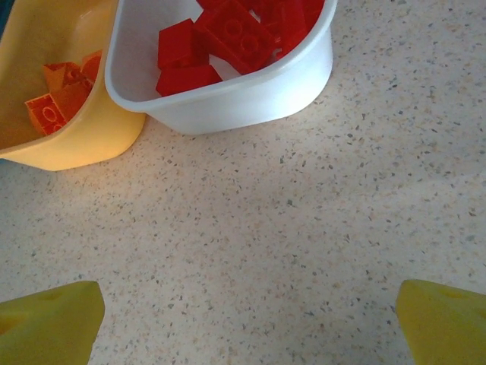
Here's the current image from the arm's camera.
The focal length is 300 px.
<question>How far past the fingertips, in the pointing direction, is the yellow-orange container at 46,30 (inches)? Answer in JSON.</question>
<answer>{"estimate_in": 12.6}</answer>
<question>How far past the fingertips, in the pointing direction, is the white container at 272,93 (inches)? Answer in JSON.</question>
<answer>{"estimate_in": 4.4}</answer>
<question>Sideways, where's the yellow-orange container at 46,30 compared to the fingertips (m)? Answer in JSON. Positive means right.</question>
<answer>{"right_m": -0.234}</answer>
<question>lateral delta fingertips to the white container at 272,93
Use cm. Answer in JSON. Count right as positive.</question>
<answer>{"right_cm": 1.5}</answer>
